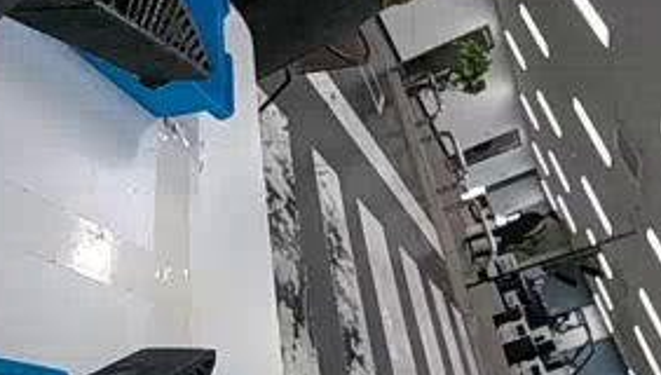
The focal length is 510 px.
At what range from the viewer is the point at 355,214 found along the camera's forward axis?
386.8 cm

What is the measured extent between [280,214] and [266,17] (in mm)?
1223

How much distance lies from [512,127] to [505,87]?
2.131 feet

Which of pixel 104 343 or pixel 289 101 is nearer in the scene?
pixel 104 343

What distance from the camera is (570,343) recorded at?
932.1 centimetres

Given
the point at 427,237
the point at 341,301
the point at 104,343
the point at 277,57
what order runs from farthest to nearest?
1. the point at 427,237
2. the point at 341,301
3. the point at 277,57
4. the point at 104,343

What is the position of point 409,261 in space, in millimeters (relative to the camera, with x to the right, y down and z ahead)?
(779, 726, 4917)

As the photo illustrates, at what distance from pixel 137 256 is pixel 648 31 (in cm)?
474.5

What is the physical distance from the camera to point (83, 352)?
1.228 feet

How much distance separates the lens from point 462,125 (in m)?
8.159

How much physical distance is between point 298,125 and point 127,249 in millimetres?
3068

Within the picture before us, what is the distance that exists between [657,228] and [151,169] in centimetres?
631.5

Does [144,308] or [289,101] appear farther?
[289,101]

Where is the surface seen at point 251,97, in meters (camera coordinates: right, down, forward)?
(-0.123, -0.145, 0.852)

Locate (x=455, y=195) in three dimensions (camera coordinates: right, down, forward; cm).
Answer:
(198.0, 13.1, 782.8)

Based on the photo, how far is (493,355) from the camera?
7.063 m

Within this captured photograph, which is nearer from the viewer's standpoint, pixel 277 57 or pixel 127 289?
pixel 127 289

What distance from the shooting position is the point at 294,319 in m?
2.348

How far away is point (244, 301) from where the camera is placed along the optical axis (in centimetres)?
58.1

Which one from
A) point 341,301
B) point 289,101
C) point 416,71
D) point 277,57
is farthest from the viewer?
point 416,71

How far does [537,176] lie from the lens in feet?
26.071

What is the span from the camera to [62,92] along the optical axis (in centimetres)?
47.1

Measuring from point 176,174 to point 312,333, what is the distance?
6.626ft
